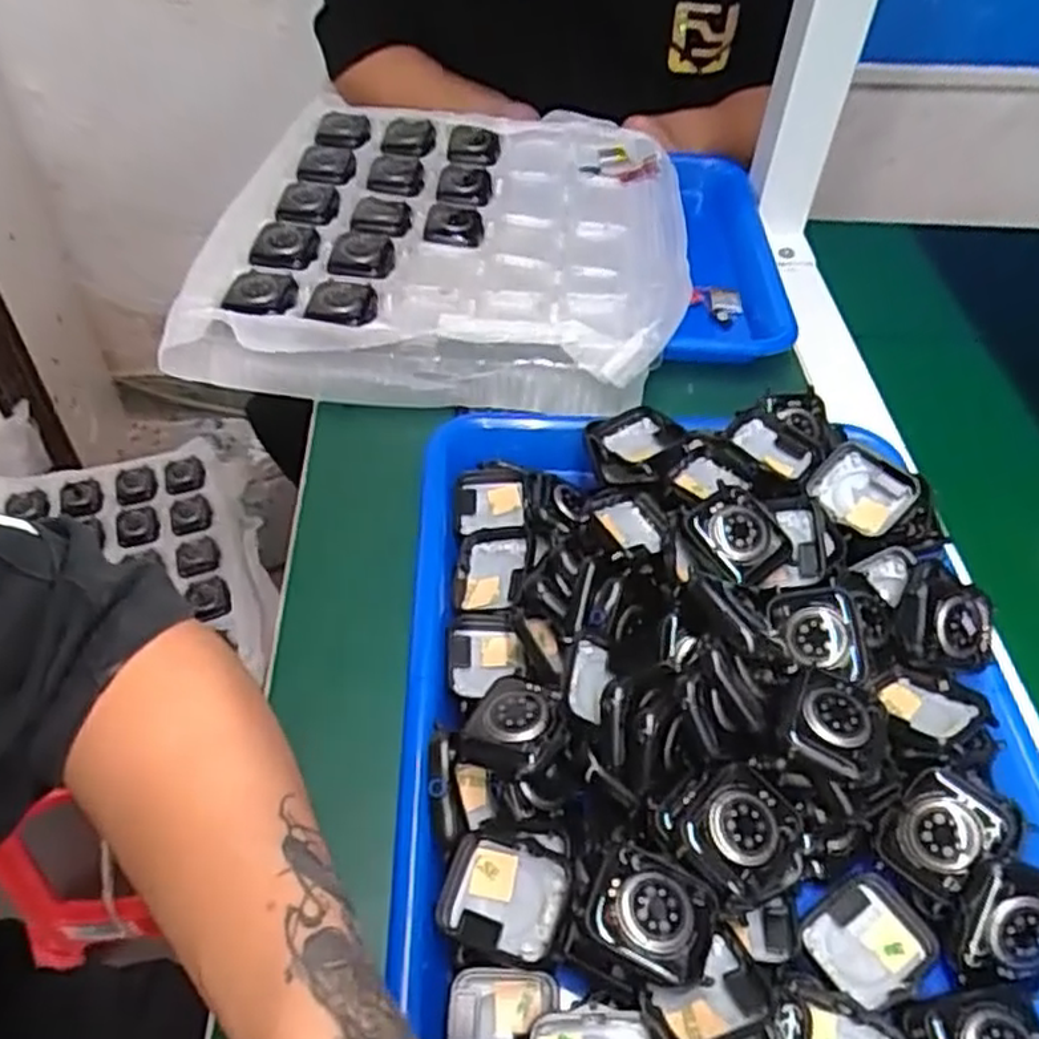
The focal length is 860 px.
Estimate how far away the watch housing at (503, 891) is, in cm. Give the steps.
Opposite edges: (533, 836), (492, 959)
Real size ~ 4.4 cm
Size in pixels = sqrt((533 - 492)**2 + (959 - 836)**2) = 130 px
Distance from the camera = focal length * real size / size in pixels = 860 * 4.4 / 130 = 29.1 cm
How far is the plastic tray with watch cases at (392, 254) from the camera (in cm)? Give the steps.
Opposite edges: (193, 260), (692, 292)
Real size ~ 33.5 cm
Size in pixels = sqrt((692 - 193)**2 + (292 - 260)**2) = 500 px
Distance from the camera = focal length * real size / size in pixels = 860 * 33.5 / 500 = 57.6 cm
